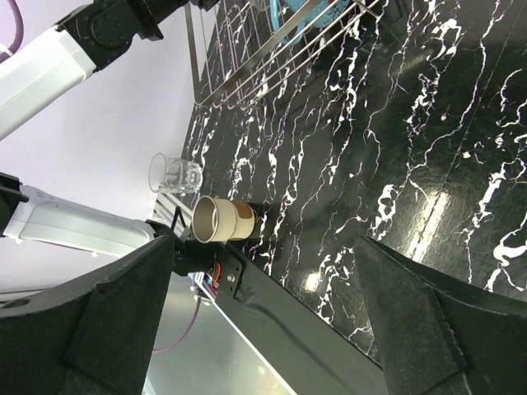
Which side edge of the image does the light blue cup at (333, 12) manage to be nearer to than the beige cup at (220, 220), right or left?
right
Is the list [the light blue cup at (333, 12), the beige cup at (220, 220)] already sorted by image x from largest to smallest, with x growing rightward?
yes
